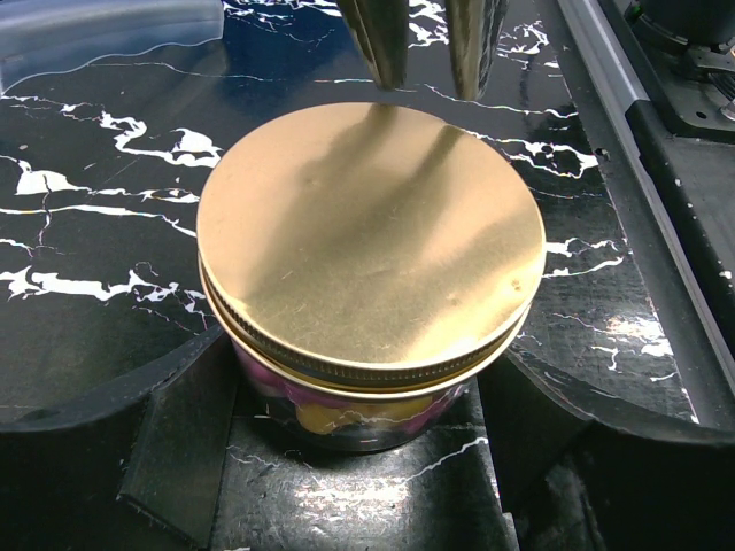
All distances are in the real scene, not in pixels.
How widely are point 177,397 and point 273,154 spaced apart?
6.1 cm

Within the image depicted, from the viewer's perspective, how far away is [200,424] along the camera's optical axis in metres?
0.107

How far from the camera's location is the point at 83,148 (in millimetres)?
191

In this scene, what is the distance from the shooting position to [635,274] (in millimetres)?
195

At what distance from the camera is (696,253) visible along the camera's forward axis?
214 millimetres

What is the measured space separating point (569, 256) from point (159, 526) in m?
0.178

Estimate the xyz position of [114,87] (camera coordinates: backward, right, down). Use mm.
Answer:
(-213, -122, -92)

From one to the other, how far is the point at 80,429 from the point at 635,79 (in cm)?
33.3

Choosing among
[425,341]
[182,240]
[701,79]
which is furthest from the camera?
[701,79]

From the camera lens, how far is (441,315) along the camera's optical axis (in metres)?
0.091

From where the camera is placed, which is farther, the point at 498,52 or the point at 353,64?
the point at 498,52

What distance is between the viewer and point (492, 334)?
0.090 metres

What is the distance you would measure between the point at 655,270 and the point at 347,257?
189 millimetres

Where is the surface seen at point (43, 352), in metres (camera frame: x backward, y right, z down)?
(-0.144, -0.106, 0.024)

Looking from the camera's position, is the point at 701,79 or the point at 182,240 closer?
the point at 182,240

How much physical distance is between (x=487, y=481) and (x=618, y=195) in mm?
179

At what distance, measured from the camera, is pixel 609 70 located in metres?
0.290

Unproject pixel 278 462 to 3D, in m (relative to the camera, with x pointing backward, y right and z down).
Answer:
(-0.136, -0.028, 0.056)

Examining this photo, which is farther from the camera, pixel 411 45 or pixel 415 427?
pixel 411 45

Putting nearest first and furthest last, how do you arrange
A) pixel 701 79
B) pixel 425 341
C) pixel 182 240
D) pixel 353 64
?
pixel 425 341 → pixel 182 240 → pixel 353 64 → pixel 701 79

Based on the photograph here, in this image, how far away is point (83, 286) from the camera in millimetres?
157

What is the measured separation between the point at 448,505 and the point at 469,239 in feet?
0.281

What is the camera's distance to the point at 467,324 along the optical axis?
9.0 centimetres
